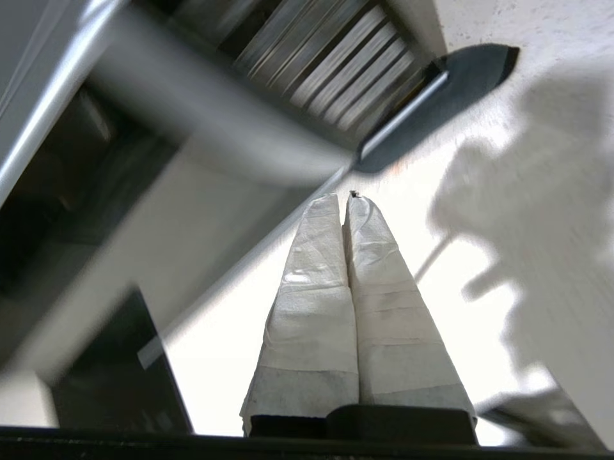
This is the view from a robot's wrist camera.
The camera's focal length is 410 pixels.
Tell which is farther away: the surface at (148, 40) or the surface at (468, 56).

the surface at (468, 56)

Going by depth from the camera, is the surface at (173, 413) the nearer one relative to the surface at (577, 105)?

nope

How far from the camera would you say the surface at (468, 260) is?

13.5 in

Compute the norm of the vector from the surface at (468, 260) to the surface at (346, 149).

5.5 in

What distance is there between the surface at (148, 40) and the surface at (567, 378)?

13.5 in

what depth is the surface at (567, 378) at

11.6 in

